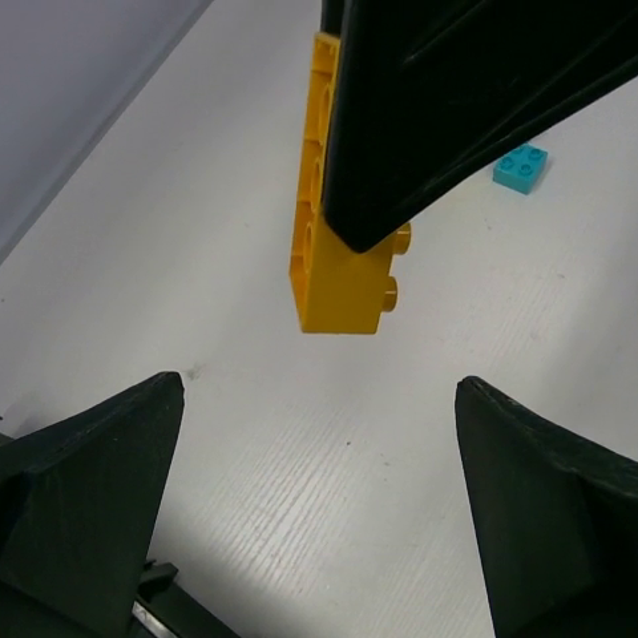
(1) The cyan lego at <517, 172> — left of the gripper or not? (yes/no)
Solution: no
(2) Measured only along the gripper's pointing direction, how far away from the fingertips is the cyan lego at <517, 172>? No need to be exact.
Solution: That'd be 28 centimetres.
